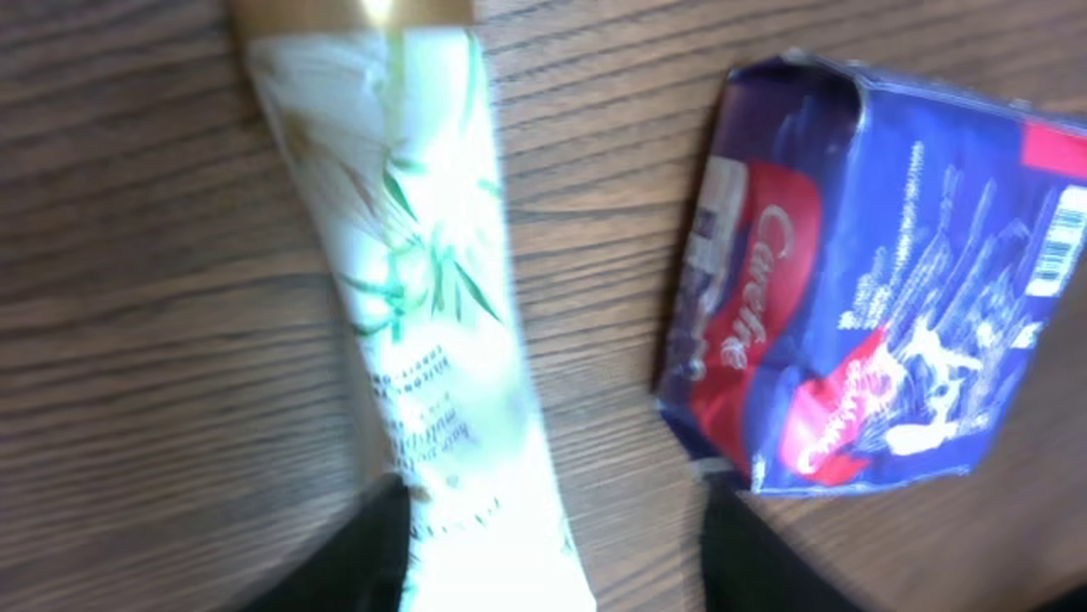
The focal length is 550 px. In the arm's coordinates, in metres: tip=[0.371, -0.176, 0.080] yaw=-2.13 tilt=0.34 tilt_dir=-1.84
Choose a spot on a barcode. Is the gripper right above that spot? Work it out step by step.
Barcode: pixel (1062, 245)
Going straight down, the gripper lands at: (482, 380)
Gap right in the picture ≈ 0.171 m
Gap up in the picture ≈ 0.027 m
Picture right, in the arm's axes = (cos(yaw), sin(yaw)) = (cos(-2.13), sin(-2.13)) = (-0.531, -0.848)
Picture up, in the arm's axes = (-sin(yaw), cos(yaw)) = (0.848, -0.531)
Move = gap right × picture right + gap up × picture up = 0.171 × (-0.531, -0.848) + 0.027 × (0.848, -0.531) = (-0.068, -0.159) m
Target = tip + move = (0.371, -0.176) + (-0.068, -0.159) = (0.303, -0.335) m
Distance to move = √((-0.068)² + (-0.159)²) = 0.173 m
Lined up (within 0.02 m)? 0.173 ≥ 0.02, so no
